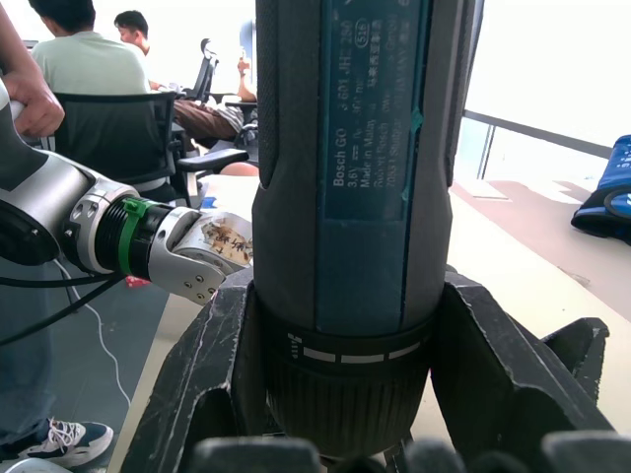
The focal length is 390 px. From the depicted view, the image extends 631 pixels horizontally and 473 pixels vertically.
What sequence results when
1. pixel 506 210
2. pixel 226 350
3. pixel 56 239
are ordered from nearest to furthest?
1. pixel 226 350
2. pixel 56 239
3. pixel 506 210

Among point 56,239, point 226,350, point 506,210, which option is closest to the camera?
point 226,350

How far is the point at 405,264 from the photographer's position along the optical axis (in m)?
0.066

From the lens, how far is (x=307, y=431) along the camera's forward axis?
81 mm

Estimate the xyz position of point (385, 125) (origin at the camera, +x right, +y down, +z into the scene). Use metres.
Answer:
(0.010, -0.016, 0.059)

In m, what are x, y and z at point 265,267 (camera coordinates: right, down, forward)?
(-0.009, 0.006, 0.071)

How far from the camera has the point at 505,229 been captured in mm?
506

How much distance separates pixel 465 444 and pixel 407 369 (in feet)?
0.052

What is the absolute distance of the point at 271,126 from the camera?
6.4 centimetres

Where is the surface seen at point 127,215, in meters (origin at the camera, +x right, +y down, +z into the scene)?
(-0.128, -0.012, 0.264)

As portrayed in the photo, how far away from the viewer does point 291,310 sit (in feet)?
0.229

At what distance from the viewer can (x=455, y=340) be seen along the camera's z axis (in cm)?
7.1

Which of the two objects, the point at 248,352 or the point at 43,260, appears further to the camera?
the point at 43,260

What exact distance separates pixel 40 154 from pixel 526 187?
2.279 ft

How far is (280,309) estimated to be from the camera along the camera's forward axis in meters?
0.071

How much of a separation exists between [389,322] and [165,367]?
38 mm

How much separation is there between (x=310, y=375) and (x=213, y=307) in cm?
2.2

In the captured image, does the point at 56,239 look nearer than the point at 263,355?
No

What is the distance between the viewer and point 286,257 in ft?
0.221

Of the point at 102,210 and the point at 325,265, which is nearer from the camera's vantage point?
the point at 325,265

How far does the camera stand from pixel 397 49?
5.7cm

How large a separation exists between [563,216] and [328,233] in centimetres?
61.1
